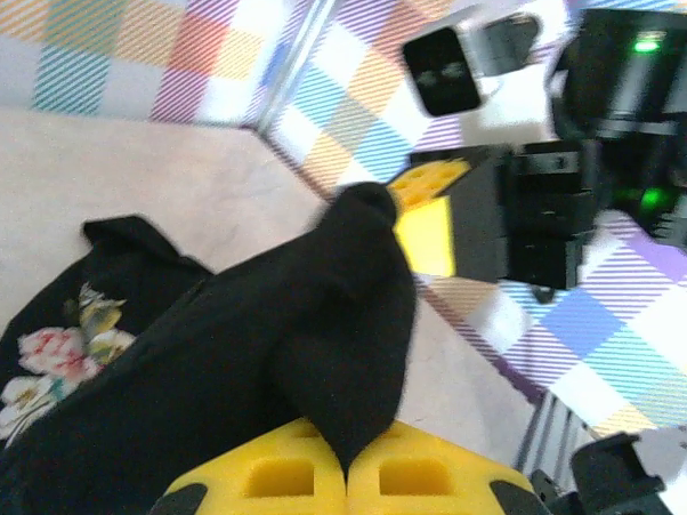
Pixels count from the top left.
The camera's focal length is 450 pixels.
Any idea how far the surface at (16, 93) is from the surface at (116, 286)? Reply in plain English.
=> I get 13.8 inches.
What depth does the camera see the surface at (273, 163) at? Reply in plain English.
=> Estimated at 32.3 inches.
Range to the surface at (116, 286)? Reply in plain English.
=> The surface at (116, 286) sits about 14.8 inches away.
